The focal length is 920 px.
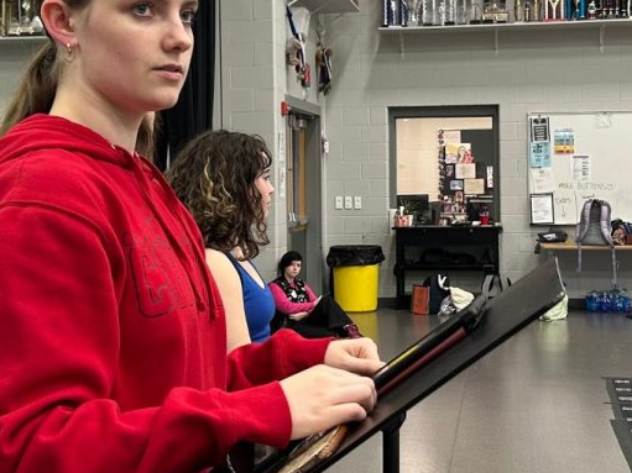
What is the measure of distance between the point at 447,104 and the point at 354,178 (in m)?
1.23

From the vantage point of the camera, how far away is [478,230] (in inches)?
357

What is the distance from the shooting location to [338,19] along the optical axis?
30.8ft

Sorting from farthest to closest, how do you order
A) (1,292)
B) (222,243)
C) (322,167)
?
(322,167), (222,243), (1,292)

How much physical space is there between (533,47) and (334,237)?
2.83m

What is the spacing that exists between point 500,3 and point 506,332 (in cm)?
848

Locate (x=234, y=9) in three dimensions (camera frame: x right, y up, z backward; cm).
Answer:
(-62, 173, -691)

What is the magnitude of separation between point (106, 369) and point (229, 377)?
440 mm

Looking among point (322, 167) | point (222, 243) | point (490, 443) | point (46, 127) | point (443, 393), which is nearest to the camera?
point (46, 127)

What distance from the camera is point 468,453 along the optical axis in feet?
14.0

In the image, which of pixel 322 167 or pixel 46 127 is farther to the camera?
pixel 322 167

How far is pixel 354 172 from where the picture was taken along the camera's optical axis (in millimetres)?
9570

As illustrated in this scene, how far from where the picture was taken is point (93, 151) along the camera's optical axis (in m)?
1.01

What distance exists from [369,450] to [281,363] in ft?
10.8

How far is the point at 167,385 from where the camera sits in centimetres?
100

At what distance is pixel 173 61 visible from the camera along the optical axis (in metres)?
1.02

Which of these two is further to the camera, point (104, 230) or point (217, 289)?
point (217, 289)

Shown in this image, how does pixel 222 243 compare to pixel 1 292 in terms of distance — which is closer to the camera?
pixel 1 292

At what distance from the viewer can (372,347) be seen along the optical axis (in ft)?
3.91

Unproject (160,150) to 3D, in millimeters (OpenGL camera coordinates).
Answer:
(-902, 506, -5367)

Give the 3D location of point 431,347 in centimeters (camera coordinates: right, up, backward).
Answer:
(13, -13, -106)

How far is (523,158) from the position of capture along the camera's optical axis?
922cm

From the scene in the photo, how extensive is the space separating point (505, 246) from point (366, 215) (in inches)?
57.6
